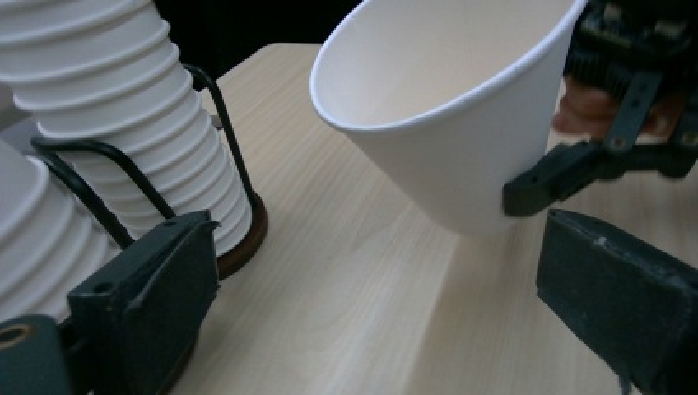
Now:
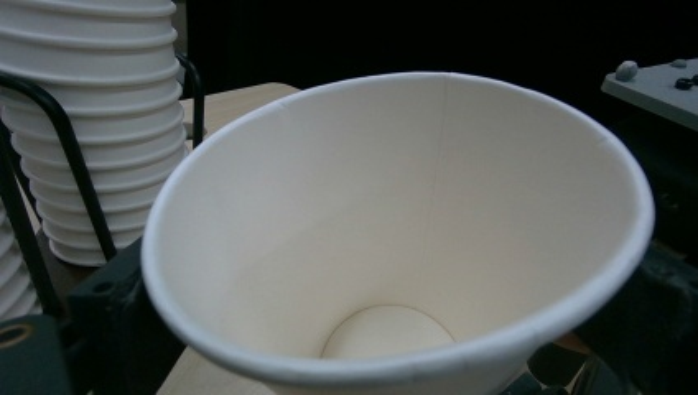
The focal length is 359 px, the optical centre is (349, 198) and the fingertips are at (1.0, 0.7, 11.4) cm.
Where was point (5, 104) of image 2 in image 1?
[78, 163]
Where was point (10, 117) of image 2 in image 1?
[86, 172]
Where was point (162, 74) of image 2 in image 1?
[183, 89]
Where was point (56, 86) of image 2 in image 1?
[111, 135]
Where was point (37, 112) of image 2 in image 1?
[104, 162]
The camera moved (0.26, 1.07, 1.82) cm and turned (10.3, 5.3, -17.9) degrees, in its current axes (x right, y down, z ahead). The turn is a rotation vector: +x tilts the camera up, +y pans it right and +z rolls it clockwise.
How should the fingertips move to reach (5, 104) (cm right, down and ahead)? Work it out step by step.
In image 1: (78, 163)
Lens distortion: small
Without the rotation = (78, 163) rotated by (-10.3, -5.3, 17.9) degrees = (45, 135)
Shift in x = 45 − 5 = 40 px
Pixels from centre = 45 − 349 = -304 px
Depth = (focal length × move right − pixels from centre × move ahead) ÷ shift = (359 × 0.26 − (-304) × 1.82) ÷ 40 = (93.34 − (-553.28)) ÷ 40 = 646.62 ÷ 40 = 16.2 cm
Right of the camera ≈ -15.7 cm
Down from the camera ≈ -4.2 cm
From the fingertips = (right, down, depth) − fingertips = (-15.7, -4.2, 16.2) − (1.0, 0.7, 11.4) = (-16.7, -4.9, 4.8) cm
Would closing now pinch that exact spot? no
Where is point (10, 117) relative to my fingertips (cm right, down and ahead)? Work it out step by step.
In image 1: (86, 172)
Lens distortion: small
Without the rotation = (86, 172) rotated by (-10.3, -5.3, 17.9) degrees = (49, 146)
Shift in x = 49 − 10 = 39 px
Pixels from centre = 49 − 349 = -300 px
Depth = (focal length × move right − pixels from centre × move ahead) ÷ shift = (359 × 0.26 − (-300) × 1.82) ÷ 39 = (93.34 − (-546)) ÷ 39 = 639.34 ÷ 39 = 16.4 cm
Right of the camera = (x − centre x) × depth ÷ focal length = (10 − 349) × 16.4 ÷ 359 = -15.5 cm
Down from the camera = (y − centre y) × depth ÷ focal length = (117 − 198) × 16.4 ÷ 359 = -3.7 cm
From the fingertips = (right, down, depth) − fingertips = (-15.5, -3.7, 16.4) − (1.0, 0.7, 11.4) = (-16.5, -4.4, 5.0) cm
Would closing now pinch that exact spot? no
